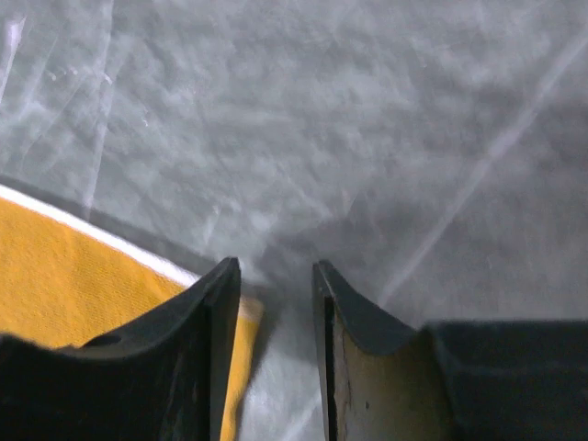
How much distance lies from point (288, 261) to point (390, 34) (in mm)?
94

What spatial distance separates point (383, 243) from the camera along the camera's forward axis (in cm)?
14.7

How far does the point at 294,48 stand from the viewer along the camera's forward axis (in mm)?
158

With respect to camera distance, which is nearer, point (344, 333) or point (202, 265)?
point (344, 333)

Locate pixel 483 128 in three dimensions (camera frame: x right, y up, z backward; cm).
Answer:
(6.6, 3.2, -13.8)

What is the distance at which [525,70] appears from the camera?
0.14 m

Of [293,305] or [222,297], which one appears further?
[293,305]

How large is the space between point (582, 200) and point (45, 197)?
0.22 meters

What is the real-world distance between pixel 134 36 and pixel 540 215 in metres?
0.18

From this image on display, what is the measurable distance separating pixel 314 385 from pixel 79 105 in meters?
0.17

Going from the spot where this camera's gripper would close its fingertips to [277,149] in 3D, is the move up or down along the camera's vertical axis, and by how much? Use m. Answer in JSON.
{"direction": "up", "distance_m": 0.046}

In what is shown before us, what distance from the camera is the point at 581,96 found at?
5.13 inches

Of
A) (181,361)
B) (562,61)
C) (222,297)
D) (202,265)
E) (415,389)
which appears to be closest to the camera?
(415,389)

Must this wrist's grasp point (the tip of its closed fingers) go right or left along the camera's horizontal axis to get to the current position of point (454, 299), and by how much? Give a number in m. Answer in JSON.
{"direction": "right", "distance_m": 0.063}

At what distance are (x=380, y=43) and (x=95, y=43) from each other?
0.13 meters

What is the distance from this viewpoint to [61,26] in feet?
0.63

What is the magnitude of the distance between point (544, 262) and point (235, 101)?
129 millimetres

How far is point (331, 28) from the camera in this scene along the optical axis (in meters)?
0.15

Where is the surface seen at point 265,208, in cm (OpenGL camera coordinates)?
(-1.1, 0.5, -16.0)

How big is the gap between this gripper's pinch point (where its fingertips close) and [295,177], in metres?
0.04

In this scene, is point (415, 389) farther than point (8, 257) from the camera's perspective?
No

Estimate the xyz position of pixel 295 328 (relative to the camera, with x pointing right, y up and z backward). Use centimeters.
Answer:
(0.0, -4.2, -15.6)

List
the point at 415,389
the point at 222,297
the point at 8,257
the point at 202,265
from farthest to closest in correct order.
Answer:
the point at 8,257 → the point at 202,265 → the point at 222,297 → the point at 415,389

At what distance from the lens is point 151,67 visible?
176 millimetres

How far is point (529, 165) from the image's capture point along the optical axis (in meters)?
0.13

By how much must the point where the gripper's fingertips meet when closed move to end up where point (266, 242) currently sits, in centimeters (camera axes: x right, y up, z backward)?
(-0.4, 0.9, -1.1)

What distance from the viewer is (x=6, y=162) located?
199 millimetres
